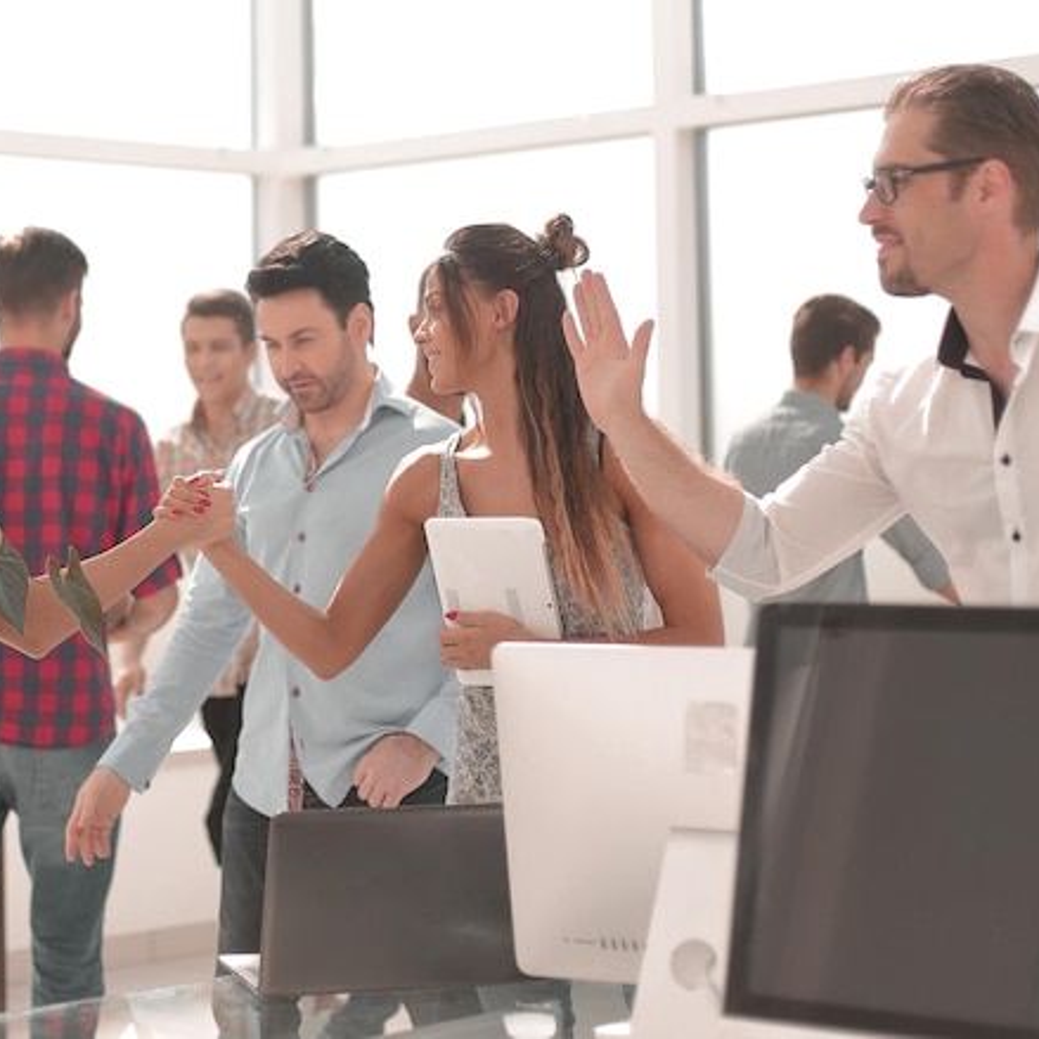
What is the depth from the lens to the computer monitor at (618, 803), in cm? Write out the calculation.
Edges: (622, 645), (622, 983)
True size across the line of sight ≈ 33.0 cm
Size in the image = 983 - 645 = 338 px
Focal length ≈ 2170 px
Depth = focal length · true size / size in the image = 2170 · 33.0 / 338 = 211.9 cm
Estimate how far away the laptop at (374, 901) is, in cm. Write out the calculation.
Edges: (263, 901), (509, 901)
True size across the line of sight ≈ 28.8 cm
Size in the image = 509 - 263 = 246 px
Depth = focal length · true size / size in the image = 2170 · 28.8 / 246 = 254.0 cm
